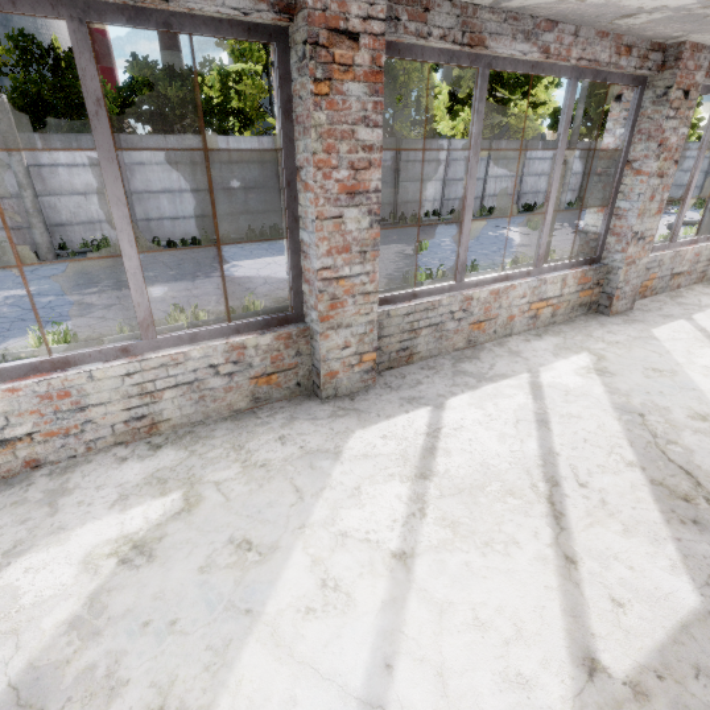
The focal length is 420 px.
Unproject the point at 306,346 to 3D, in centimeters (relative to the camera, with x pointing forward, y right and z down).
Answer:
(389, -44, -8)

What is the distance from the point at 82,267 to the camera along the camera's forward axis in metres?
13.1

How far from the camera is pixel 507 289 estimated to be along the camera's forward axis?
16.3 ft

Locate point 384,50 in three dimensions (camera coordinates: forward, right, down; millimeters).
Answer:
(3017, 212, -2182)

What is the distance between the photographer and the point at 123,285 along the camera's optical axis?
11.3 meters

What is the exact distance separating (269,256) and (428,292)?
1086cm

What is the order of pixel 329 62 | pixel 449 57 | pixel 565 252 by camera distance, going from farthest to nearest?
pixel 565 252 > pixel 449 57 > pixel 329 62

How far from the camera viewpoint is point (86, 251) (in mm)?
14851

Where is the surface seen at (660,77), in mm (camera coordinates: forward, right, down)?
(4848, 3514, -3200)

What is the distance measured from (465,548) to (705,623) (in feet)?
3.90

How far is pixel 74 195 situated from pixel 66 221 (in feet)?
2.96

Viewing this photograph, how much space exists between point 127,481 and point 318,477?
137 cm

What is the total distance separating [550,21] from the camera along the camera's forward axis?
3.85 metres

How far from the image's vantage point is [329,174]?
3165 mm

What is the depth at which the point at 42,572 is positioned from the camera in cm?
238

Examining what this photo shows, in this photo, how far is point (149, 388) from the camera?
331 centimetres

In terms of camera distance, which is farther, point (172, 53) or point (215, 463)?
point (172, 53)

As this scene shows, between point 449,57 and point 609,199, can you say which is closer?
point 449,57

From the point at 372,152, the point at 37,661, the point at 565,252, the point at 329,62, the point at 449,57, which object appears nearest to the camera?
the point at 37,661

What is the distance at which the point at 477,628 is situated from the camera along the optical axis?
2101 mm

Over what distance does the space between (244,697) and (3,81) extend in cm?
8100

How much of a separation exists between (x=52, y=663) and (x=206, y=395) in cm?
195
